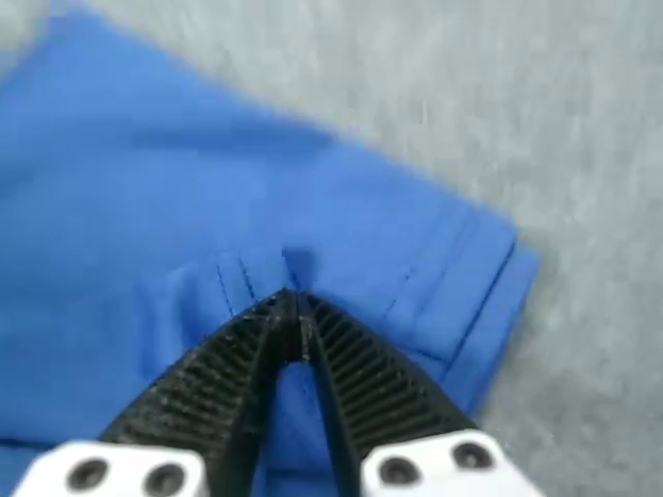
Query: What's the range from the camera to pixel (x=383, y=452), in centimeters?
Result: Approximately 8 cm
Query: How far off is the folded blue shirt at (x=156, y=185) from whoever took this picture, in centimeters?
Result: Approximately 16 cm
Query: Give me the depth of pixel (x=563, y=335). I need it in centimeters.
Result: Approximately 14 cm
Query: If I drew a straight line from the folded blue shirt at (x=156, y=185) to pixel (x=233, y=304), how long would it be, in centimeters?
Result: Approximately 5 cm
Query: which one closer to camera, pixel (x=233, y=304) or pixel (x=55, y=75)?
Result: Pixel (x=233, y=304)
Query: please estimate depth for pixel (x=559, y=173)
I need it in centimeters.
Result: Approximately 15 cm
